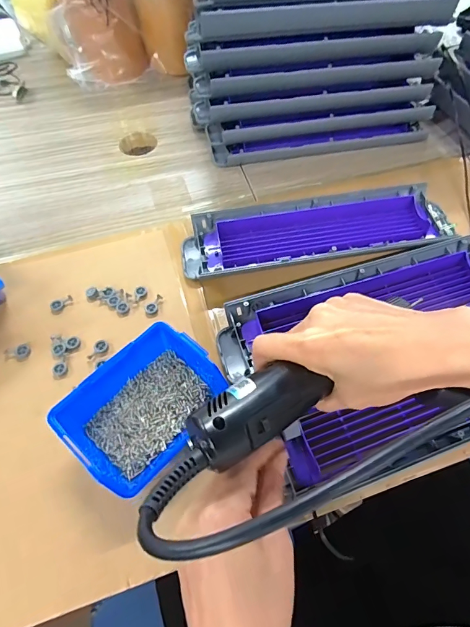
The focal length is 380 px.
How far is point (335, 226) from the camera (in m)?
0.391
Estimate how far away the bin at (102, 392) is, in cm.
29.3
